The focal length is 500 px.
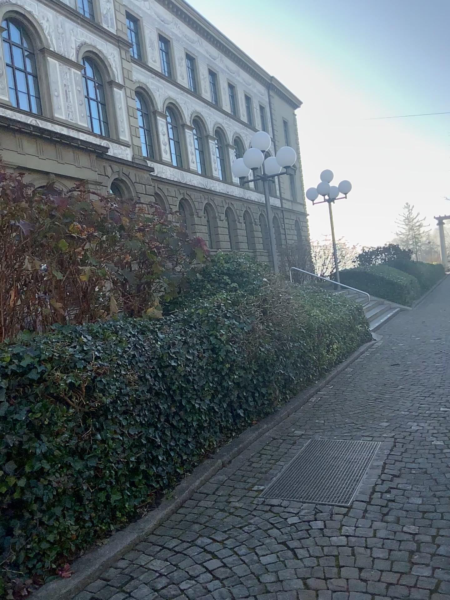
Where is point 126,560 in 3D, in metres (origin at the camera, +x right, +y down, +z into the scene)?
(-0.56, 1.54, 2.87)

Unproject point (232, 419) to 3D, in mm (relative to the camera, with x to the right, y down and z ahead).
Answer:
(81, 1265, 4988)

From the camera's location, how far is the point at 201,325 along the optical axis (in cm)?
491

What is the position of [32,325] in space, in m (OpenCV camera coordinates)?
(-1.61, 0.27, 4.18)

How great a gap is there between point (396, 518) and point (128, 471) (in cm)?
177

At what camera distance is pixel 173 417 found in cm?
410

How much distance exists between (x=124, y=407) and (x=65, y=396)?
0.53 m

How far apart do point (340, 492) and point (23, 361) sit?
7.60ft

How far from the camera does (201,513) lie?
339cm

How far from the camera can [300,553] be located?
2791 millimetres

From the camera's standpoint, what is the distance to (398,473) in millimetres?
3727

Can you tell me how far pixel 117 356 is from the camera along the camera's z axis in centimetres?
363

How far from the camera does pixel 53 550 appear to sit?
276 centimetres

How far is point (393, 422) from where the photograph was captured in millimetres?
4910

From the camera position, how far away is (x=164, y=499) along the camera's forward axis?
365 cm

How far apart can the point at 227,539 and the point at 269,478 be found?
3.02 ft
